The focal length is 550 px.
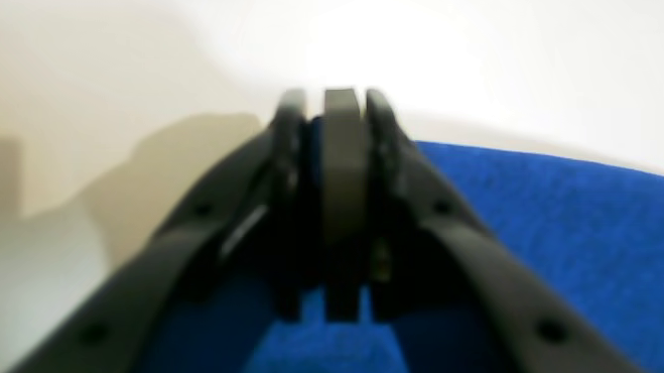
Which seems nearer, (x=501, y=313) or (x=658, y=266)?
(x=501, y=313)

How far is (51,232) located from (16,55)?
0.157ft

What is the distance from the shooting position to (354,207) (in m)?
0.10

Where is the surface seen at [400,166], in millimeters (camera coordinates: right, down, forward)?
(12, -4, 94)

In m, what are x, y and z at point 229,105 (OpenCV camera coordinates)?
(-0.029, -0.023, 0.152)

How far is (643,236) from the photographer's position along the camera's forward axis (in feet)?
0.56

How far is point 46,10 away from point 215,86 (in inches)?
1.89

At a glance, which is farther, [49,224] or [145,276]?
[49,224]

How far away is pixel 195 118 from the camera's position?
15.0 cm

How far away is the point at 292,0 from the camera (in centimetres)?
15.2

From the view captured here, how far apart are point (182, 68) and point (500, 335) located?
0.381 feet

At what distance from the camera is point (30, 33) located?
14.2 centimetres

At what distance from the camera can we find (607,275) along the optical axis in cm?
16.6

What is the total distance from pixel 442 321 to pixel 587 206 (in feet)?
0.36

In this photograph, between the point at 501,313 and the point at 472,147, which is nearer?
the point at 501,313

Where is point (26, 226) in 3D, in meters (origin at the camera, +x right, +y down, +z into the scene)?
(-0.082, 0.010, 0.146)

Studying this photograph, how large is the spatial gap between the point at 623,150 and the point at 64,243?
170mm

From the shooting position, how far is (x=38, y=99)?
0.470 ft

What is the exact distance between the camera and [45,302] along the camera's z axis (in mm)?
149

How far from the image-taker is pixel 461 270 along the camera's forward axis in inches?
2.83

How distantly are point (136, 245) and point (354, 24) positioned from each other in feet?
0.28
